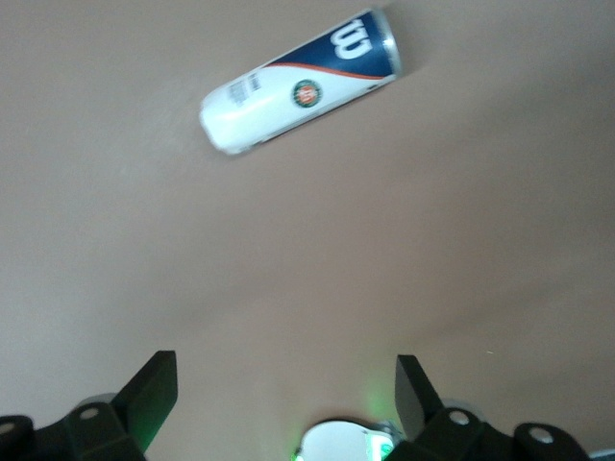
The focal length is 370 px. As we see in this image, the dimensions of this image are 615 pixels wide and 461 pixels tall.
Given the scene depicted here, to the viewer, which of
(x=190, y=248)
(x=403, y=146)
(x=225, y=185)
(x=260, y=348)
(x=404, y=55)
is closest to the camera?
(x=404, y=55)

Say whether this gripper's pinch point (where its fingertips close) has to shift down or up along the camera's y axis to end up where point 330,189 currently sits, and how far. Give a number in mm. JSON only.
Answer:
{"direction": "up", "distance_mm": 121}

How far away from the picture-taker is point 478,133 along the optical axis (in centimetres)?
44.3

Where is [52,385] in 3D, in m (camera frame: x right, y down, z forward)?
(-0.480, 0.281, 0.687)

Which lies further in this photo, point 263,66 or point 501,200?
point 501,200

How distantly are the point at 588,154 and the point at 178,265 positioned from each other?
0.561 m

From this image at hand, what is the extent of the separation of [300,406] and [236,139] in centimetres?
47.4

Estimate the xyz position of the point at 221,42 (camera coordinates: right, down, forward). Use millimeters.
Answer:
(-103, -223, 430)

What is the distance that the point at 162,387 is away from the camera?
136 millimetres

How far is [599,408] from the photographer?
589 millimetres

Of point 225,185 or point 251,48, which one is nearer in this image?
point 251,48

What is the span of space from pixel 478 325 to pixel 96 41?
2.072 ft

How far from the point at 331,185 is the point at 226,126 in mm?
155

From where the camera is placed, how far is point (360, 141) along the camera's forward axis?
1.508 ft

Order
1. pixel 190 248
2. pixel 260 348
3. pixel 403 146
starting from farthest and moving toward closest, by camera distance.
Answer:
pixel 260 348 > pixel 190 248 > pixel 403 146

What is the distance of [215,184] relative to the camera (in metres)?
0.500

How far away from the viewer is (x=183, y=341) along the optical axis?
0.614 meters

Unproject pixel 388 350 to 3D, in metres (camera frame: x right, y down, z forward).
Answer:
(0.122, 0.181, 0.581)

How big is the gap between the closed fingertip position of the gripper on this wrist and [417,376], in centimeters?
6.0

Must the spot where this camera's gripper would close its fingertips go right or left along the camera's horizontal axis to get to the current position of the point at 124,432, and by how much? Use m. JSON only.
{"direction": "left", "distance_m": 0.036}

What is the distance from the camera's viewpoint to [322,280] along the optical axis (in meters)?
0.543

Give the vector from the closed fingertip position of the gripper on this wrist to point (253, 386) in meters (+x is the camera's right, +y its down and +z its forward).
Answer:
(-0.088, 0.200, 0.475)

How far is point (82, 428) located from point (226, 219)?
0.431 metres

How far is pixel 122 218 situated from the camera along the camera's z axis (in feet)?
1.750

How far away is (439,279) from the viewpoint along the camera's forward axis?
52.4 cm

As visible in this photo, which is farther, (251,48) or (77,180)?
(77,180)

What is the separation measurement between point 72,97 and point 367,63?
0.376 metres
